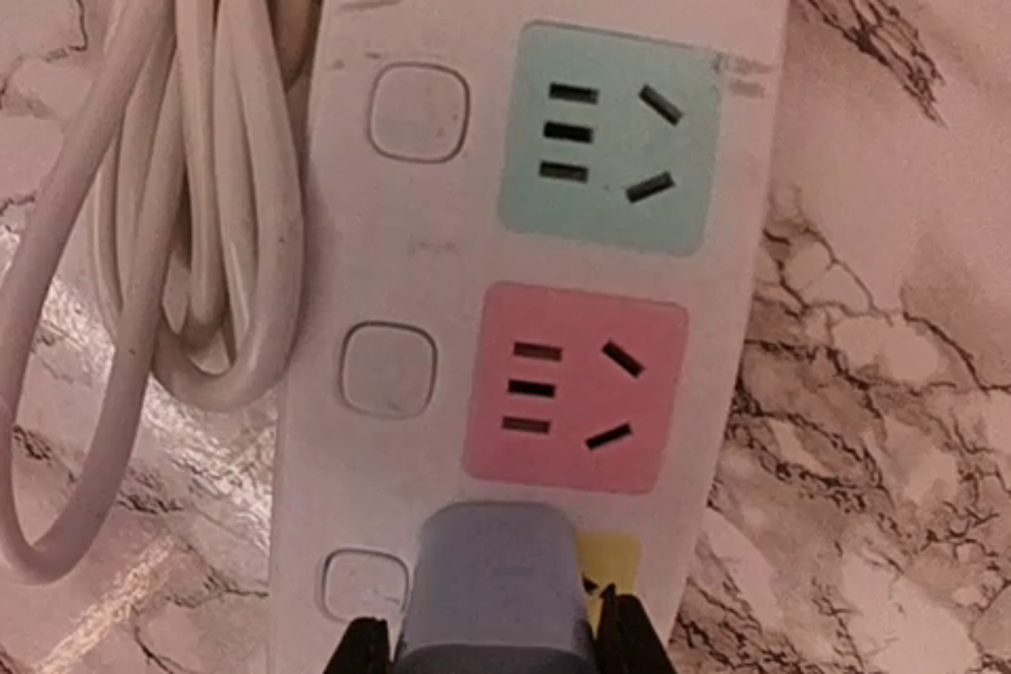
Operator: What's the z-distance of the white power strip at <548, 72> from the camera, in mm?
Robot: 111 mm
Operator: What's the actual width across the mint green socket at <613, 114>, in mm?
Robot: 34 mm
Operator: How far apart, point to point, are the mint green socket at <613, 114> and the white power strip at <548, 72>, in mm?
Robot: 12 mm
Operator: If I'm looking through this camera, how far away is the mint green socket at <613, 114>, in mm?
Robot: 112 mm
